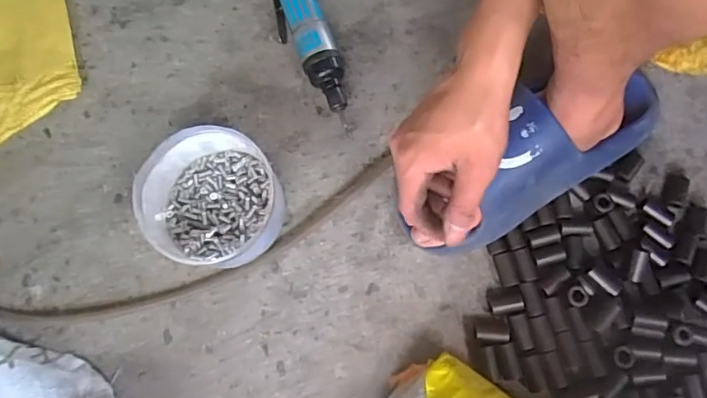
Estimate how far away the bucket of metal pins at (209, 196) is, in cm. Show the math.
Endpoints: (132, 196), (284, 197)
Actual size ≈ 14.0 cm
Size in the image = √((284 - 132)² + (197 - 196)²) = 152 px
Focal length ≈ 530 px
Distance from the camera = focal length × actual size / size in the image = 530 × 14.0 / 152 = 48.8 cm
